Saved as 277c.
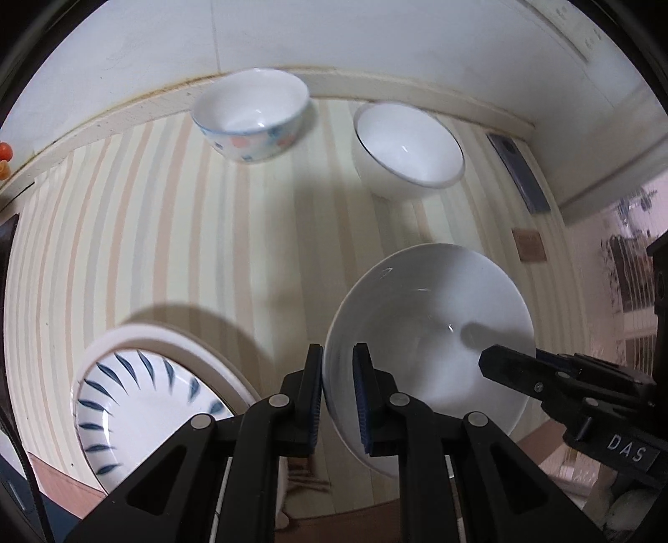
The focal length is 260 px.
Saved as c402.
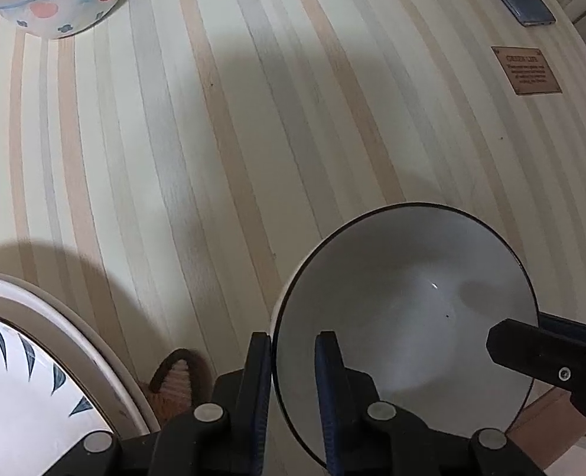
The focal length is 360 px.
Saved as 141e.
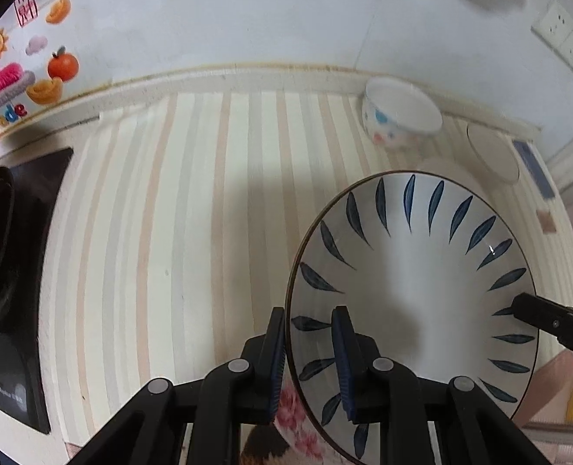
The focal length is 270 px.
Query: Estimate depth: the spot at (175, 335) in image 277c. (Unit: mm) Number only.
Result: 155
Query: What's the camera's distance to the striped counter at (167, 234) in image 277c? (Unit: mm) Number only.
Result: 206
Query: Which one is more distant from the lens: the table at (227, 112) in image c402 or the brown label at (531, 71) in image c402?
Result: brown label
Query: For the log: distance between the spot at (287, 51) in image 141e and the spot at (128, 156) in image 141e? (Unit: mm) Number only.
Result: 258
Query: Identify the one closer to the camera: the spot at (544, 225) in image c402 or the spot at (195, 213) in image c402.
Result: spot at (195, 213) in image c402
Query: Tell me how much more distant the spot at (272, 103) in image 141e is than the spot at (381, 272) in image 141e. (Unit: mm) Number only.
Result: 204
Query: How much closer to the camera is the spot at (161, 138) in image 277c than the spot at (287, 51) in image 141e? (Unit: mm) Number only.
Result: 87
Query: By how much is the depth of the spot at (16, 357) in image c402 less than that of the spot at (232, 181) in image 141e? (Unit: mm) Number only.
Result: 152
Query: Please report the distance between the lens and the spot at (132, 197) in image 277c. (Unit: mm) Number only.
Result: 206
